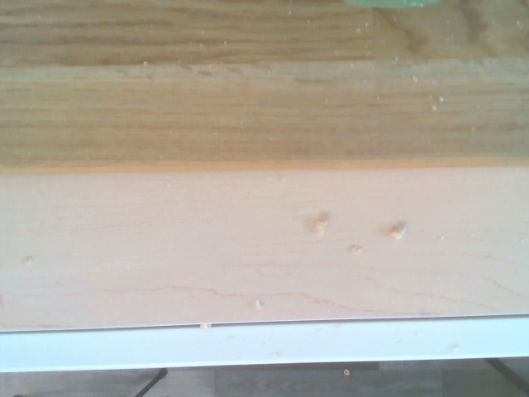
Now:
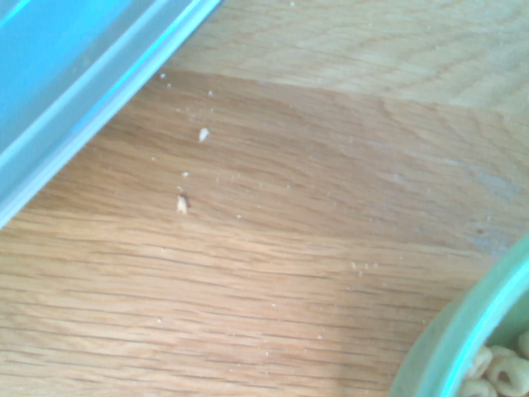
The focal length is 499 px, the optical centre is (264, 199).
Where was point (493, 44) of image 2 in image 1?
out of view
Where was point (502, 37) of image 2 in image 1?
out of view
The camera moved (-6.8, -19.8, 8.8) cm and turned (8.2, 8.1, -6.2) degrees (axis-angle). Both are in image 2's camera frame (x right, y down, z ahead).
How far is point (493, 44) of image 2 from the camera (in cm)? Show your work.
Match in image 1: out of view, so can't triangulate
Depth ≈ 17.7 cm
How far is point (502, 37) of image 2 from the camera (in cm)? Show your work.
Match in image 1: out of view, so can't triangulate
Depth ≈ 17.8 cm
